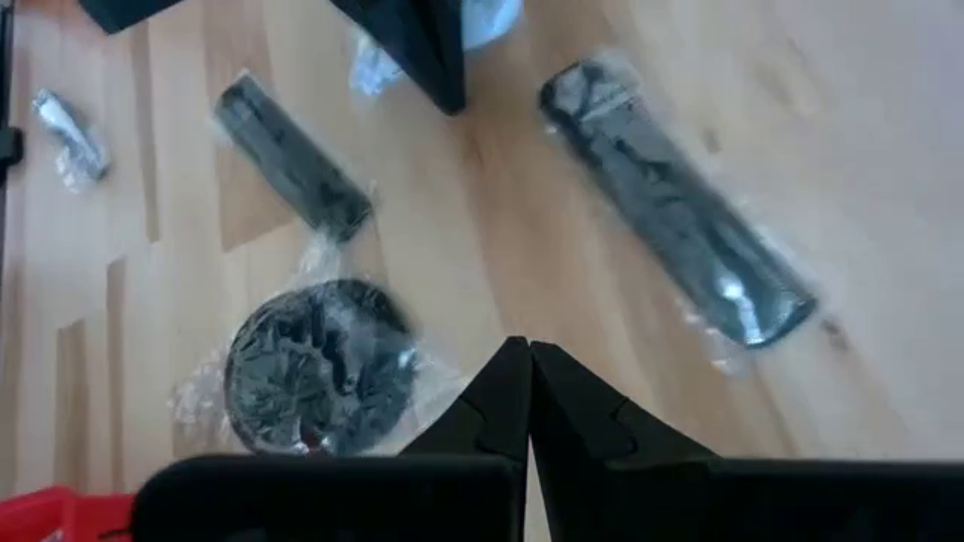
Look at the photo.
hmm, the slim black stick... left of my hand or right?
left

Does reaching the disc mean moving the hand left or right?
left

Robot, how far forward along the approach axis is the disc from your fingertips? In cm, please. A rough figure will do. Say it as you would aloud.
eight centimetres

